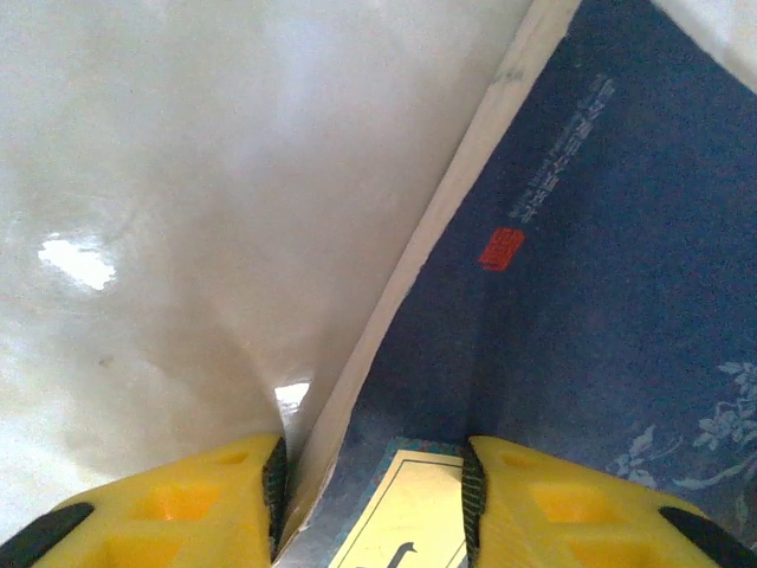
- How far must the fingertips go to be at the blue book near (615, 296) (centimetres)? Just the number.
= 5.6
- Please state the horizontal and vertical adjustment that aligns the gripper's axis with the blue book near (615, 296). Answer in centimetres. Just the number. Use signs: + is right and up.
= [4.4, 3.3]
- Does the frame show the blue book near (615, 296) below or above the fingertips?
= above
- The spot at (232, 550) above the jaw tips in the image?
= no
